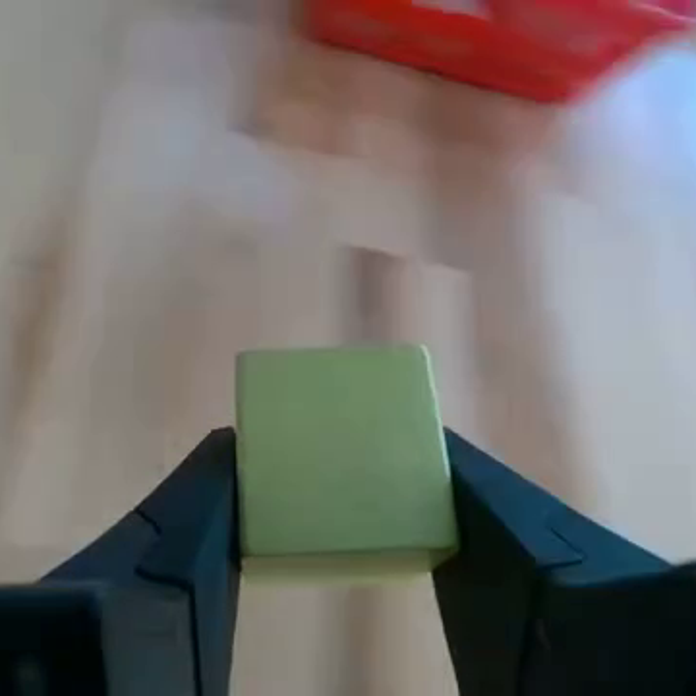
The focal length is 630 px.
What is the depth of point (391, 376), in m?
0.095
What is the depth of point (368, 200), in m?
0.234
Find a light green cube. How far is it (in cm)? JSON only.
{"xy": [341, 445], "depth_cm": 9.0}
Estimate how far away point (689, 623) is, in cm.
4.3
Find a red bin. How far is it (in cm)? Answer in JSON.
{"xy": [530, 49], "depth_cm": 25.6}
